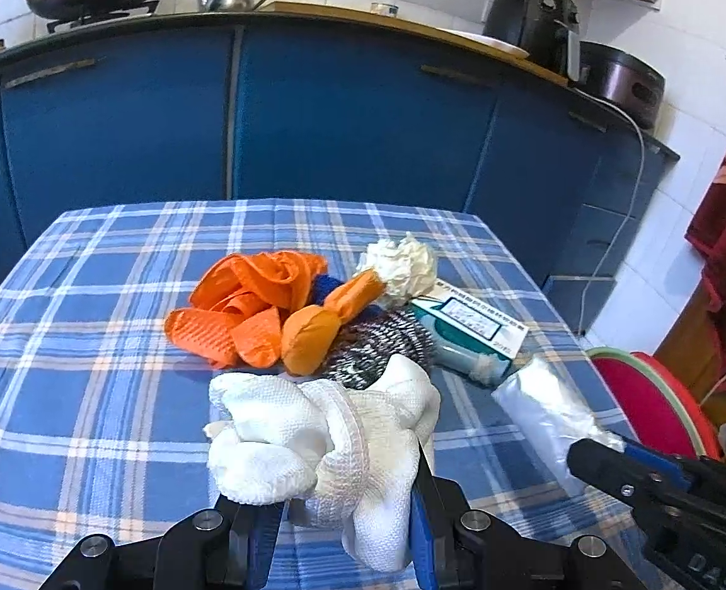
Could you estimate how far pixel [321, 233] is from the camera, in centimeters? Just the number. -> 39.4
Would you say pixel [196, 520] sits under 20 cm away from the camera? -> yes
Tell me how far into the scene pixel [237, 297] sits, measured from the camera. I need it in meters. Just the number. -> 0.206
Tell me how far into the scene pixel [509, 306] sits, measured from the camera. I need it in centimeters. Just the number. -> 34.9
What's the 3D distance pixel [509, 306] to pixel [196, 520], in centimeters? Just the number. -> 33.1
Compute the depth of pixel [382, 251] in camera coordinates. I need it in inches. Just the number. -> 11.2
